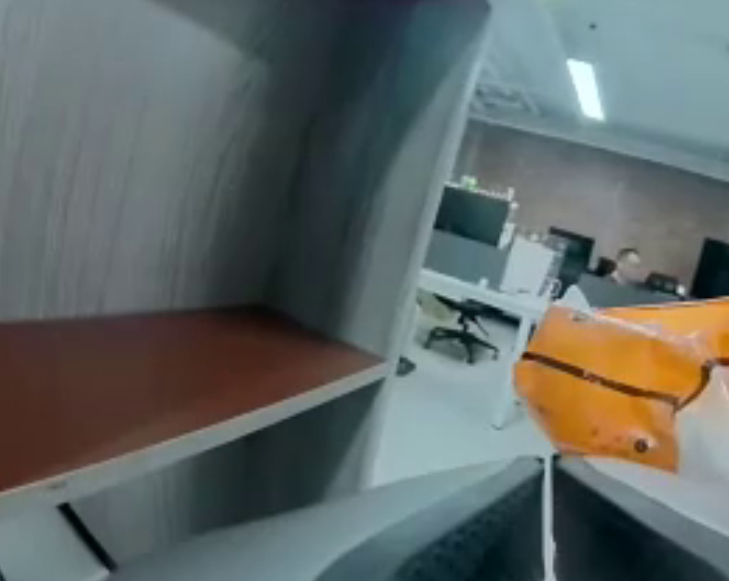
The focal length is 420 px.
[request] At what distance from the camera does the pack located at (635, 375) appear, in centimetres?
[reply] The depth is 12.5 cm.
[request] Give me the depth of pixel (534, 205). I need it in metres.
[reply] Depth: 4.724 m.
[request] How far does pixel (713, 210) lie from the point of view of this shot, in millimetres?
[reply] Close to 3447 mm.
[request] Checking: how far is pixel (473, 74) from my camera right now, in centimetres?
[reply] The camera is 28.0 cm from pixel (473, 74).
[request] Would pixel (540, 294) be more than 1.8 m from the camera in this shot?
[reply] Yes
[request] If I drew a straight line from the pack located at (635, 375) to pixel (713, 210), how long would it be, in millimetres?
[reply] Straight line: 4995 mm.
